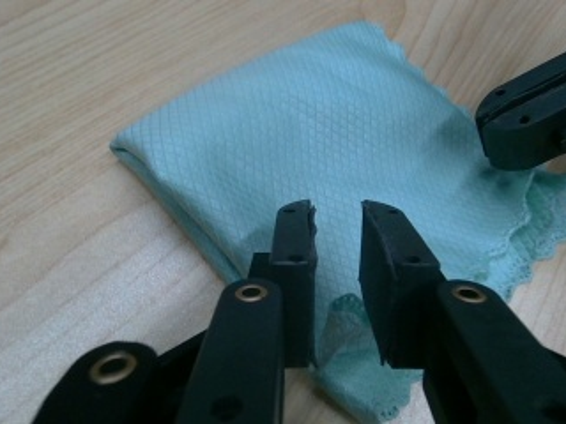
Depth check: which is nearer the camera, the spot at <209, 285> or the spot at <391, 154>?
It looks like the spot at <209, 285> is nearer.
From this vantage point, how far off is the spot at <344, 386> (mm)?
It's 103 mm away.
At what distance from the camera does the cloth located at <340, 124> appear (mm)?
Approximately 140 mm.
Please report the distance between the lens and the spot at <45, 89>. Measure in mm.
It's roughly 146 mm from the lens.
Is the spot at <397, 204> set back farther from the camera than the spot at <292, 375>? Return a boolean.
true
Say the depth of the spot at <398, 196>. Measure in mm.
That's 137 mm.
